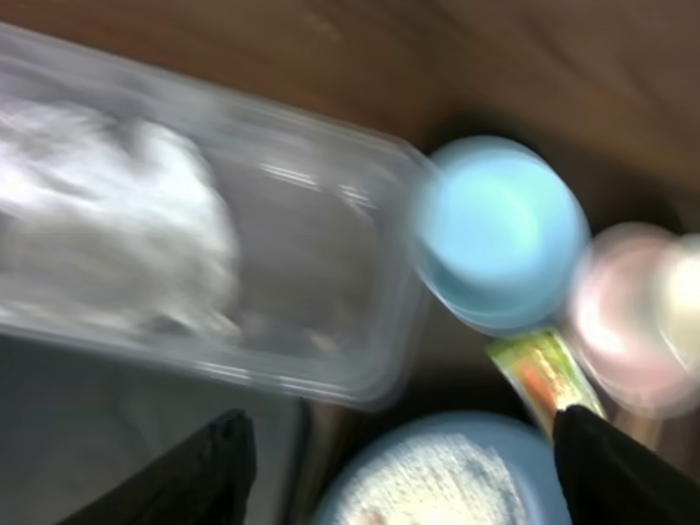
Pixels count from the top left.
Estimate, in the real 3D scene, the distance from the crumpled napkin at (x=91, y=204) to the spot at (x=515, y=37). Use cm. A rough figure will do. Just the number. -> 33
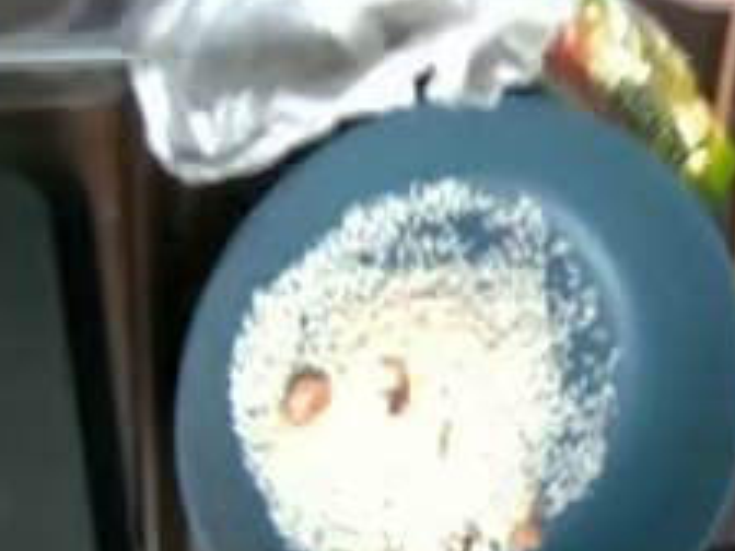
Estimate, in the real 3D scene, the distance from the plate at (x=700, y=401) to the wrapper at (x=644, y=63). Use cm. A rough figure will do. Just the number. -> 13
